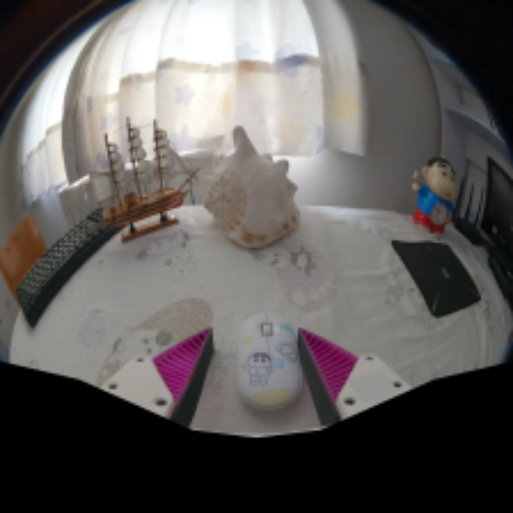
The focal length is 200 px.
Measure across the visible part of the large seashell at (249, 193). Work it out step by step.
Real size ≈ 18.3 cm
Edges: (216, 170), (295, 226)
Size in the image = √((295 - 216)² + (226 - 170)²) = 97 px
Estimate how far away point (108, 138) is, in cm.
51.1
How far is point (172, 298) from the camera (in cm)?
24.3
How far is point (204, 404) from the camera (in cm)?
14.0
